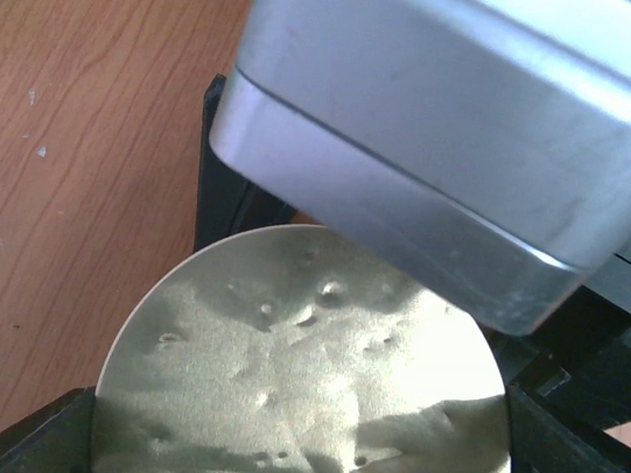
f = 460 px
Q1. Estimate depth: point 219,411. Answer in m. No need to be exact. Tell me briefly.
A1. The range from the camera to point 219,411 is 0.09 metres.

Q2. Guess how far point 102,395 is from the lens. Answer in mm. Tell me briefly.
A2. The depth of point 102,395 is 87 millimetres.

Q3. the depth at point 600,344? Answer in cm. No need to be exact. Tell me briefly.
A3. Point 600,344 appears at a camera distance of 9 centimetres.

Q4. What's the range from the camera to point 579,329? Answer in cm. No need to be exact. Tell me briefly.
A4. Point 579,329 has a depth from the camera of 10 centimetres.

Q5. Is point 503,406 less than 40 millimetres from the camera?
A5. no

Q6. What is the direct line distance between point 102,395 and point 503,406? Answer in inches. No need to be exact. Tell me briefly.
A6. The estimated distance from point 503,406 to point 102,395 is 3 inches.

